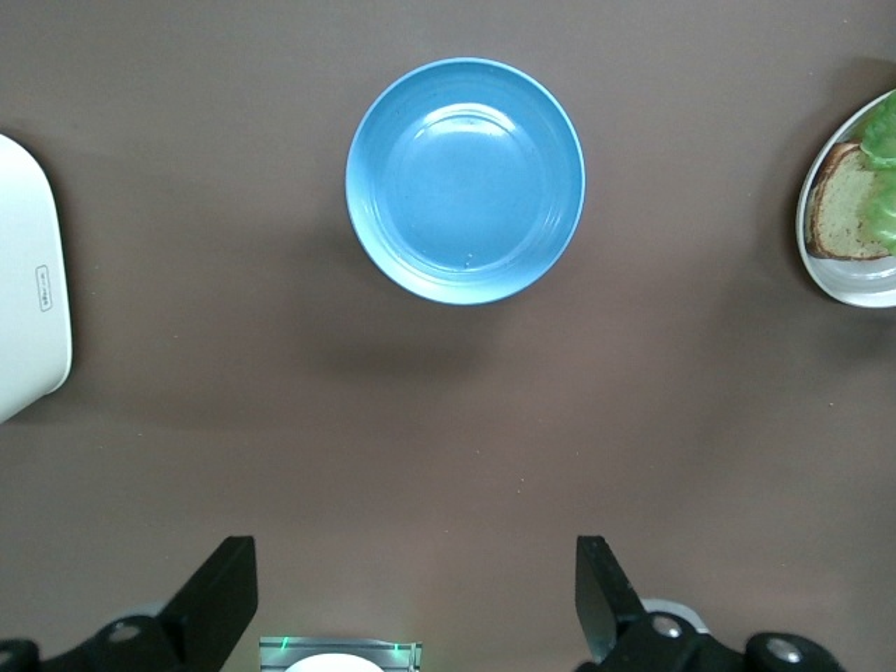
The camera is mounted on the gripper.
> Robot: what's my move to the blue plate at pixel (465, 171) in my own frame, on all axes?
21 millimeters right, 181 millimeters up, 317 millimeters forward
